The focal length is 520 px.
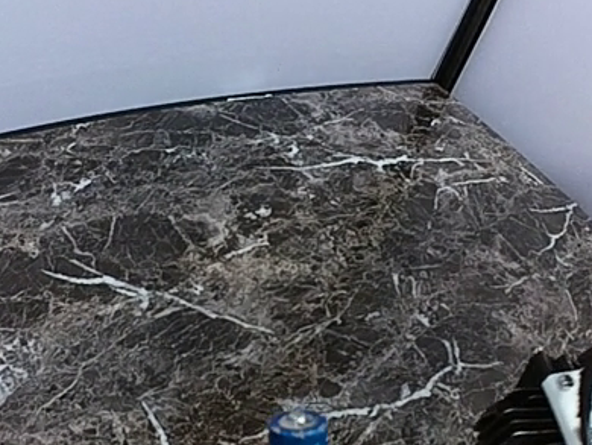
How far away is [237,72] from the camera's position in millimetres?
599

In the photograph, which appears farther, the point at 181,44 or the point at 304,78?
the point at 304,78

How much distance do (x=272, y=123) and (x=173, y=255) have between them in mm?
229

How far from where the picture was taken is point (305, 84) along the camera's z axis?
684 mm

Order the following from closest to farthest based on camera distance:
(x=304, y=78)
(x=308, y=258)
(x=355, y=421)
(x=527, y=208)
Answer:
(x=355, y=421) → (x=308, y=258) → (x=527, y=208) → (x=304, y=78)

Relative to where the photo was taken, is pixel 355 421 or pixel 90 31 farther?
pixel 90 31

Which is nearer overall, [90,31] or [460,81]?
[90,31]

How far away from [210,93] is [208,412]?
397mm

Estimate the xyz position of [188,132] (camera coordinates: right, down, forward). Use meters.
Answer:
(-0.107, -0.090, 0.509)

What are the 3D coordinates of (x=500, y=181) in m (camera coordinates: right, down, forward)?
(0.259, -0.053, 0.626)

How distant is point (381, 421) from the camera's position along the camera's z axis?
33.4 cm

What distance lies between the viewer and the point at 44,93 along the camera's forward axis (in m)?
0.461

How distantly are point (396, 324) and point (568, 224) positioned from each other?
1.142 feet

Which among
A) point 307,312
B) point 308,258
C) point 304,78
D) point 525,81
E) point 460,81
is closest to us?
point 307,312

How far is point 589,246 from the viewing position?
0.586m

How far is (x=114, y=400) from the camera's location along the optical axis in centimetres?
29.1

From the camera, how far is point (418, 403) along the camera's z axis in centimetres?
35.3

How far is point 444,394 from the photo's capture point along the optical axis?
36.5 cm

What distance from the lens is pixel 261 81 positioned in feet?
2.072

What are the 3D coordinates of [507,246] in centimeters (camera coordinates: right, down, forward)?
(22.7, 2.5, 52.7)

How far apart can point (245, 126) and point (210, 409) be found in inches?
12.67

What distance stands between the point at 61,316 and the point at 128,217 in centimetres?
10.8

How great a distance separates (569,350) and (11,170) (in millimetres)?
534
